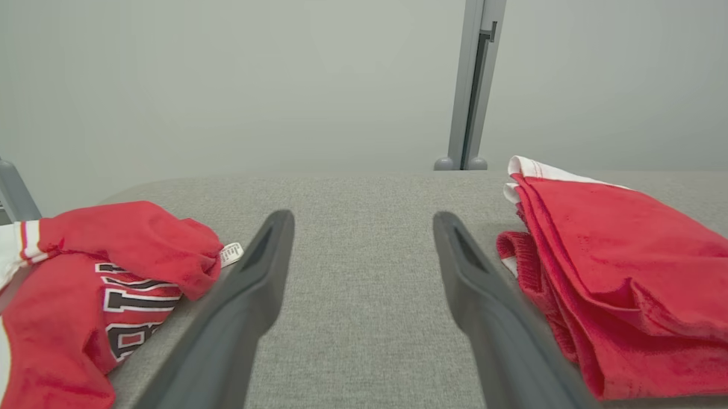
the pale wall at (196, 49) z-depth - 65cm
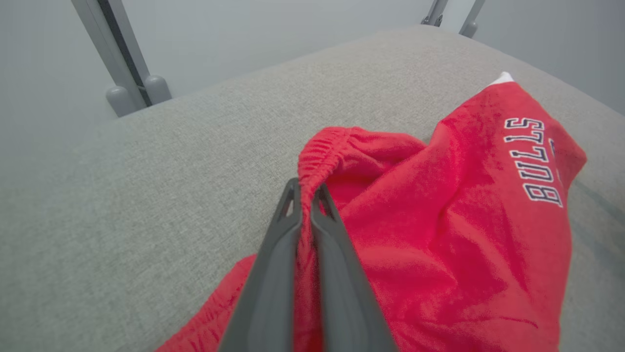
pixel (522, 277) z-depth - 11cm
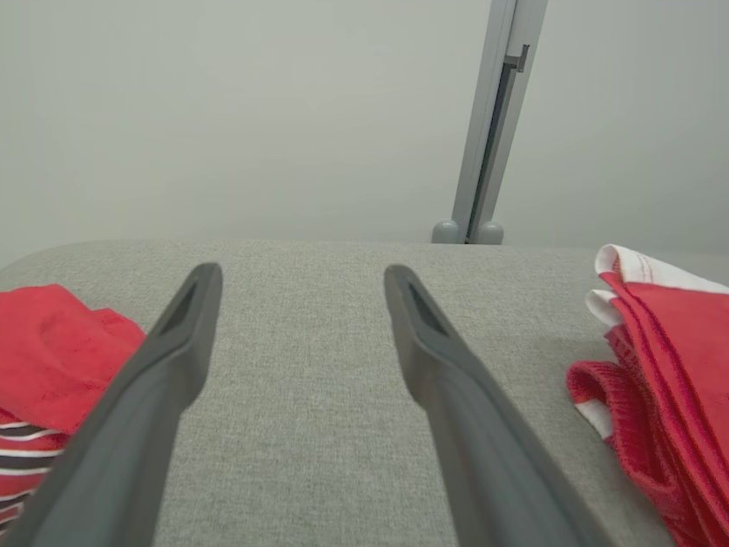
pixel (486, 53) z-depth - 56cm
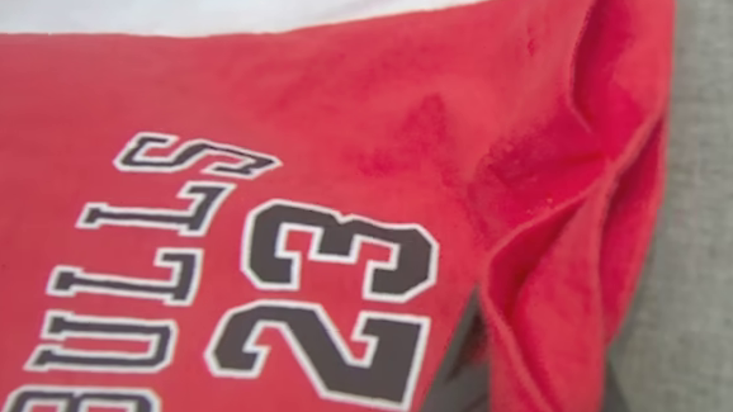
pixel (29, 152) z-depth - 14cm
